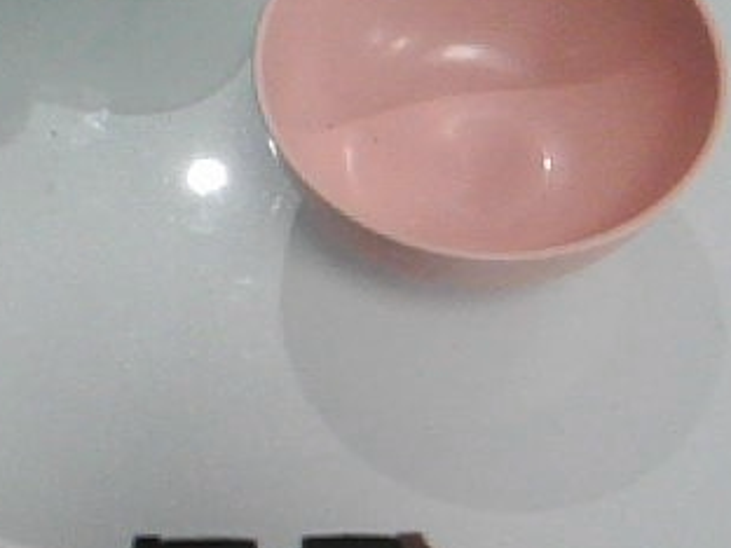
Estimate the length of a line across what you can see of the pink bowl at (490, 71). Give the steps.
Physical size ≈ 13.1 cm
Opposite edges: (256, 74), (722, 74)
Size in pixels = 722 − 256 = 466 px
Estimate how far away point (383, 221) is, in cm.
36.7
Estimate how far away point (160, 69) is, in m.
0.411
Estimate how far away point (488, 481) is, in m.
0.337
